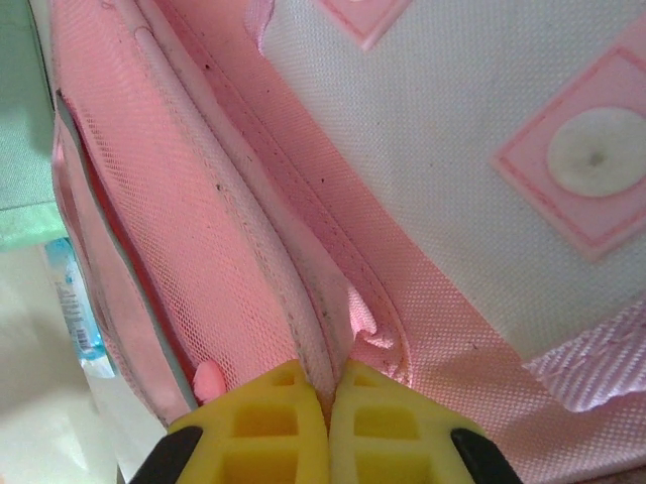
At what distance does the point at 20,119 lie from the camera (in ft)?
1.190

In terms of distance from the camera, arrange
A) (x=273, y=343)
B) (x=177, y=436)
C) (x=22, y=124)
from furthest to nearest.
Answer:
1. (x=22, y=124)
2. (x=273, y=343)
3. (x=177, y=436)

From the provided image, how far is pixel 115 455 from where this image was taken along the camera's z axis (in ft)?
1.884

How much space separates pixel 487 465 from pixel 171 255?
4.25 inches

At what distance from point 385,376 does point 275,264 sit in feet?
0.112

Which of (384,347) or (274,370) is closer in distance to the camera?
(274,370)

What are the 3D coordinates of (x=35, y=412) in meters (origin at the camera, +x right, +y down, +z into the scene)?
(-0.410, 0.249, 0.565)

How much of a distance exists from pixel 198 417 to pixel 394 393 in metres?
0.036

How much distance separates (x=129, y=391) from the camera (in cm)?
46.0

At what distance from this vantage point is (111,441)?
0.567 metres

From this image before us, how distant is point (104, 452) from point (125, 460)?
0.347ft

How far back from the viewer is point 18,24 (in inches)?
13.86

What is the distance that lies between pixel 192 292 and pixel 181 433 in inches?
2.69

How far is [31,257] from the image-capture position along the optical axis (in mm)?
578

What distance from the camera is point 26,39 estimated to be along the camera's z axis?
357 mm

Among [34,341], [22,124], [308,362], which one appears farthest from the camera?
[34,341]

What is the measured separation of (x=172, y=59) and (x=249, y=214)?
0.189 feet

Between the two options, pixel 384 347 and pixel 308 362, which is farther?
pixel 384 347

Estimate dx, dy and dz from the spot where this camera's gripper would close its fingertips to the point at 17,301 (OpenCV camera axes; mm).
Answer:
(-435, 54, 468)

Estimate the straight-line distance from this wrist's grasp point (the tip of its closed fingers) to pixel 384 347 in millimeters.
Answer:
30

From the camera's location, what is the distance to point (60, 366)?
0.591 m

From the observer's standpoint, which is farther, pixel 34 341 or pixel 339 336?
pixel 34 341

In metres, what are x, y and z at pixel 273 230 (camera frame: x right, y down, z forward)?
(-0.011, -0.002, 0.094)

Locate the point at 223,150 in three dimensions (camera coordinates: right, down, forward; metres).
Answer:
(-0.025, -0.024, 0.104)

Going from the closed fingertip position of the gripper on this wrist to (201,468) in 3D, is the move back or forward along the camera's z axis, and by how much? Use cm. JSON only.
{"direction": "back", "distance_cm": 4.0}

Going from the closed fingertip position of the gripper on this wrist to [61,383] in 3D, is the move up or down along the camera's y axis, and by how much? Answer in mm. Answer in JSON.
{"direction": "down", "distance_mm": 182}

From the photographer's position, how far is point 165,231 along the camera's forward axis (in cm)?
13.0
